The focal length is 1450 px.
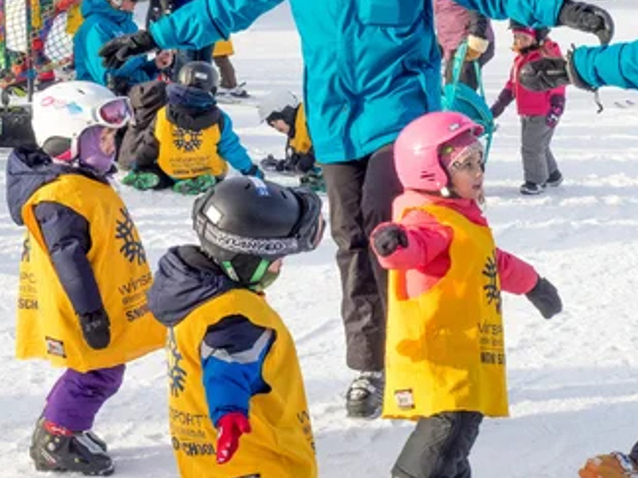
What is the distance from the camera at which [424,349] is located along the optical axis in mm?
3849

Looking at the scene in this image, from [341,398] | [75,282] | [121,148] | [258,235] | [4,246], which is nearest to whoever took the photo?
[258,235]

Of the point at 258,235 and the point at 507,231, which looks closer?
the point at 258,235

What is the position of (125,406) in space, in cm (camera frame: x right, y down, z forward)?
(-65, 56, 490)

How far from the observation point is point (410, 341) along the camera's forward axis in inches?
153

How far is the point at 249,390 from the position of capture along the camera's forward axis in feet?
10.7

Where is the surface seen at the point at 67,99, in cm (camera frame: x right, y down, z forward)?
(-73, -41, 429)

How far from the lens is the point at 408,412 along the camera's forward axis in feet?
12.7

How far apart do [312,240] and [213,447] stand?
0.53m

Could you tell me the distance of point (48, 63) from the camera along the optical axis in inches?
472

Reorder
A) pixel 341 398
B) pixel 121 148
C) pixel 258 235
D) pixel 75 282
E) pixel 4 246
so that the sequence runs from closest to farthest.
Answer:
pixel 258 235 → pixel 75 282 → pixel 341 398 → pixel 4 246 → pixel 121 148

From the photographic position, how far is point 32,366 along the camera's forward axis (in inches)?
211

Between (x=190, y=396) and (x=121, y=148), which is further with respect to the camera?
(x=121, y=148)

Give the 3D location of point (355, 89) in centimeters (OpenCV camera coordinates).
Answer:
(12, -49, 471)

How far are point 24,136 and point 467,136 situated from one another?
667 cm

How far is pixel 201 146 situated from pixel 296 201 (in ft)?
17.0

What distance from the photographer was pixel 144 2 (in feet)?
80.7

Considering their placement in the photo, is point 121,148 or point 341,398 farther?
point 121,148

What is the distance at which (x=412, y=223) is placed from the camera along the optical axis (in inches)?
154

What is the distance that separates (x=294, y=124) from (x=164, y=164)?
0.93 m

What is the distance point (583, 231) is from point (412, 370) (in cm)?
397

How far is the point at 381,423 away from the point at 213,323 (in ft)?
5.00

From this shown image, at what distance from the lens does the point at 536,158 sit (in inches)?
334
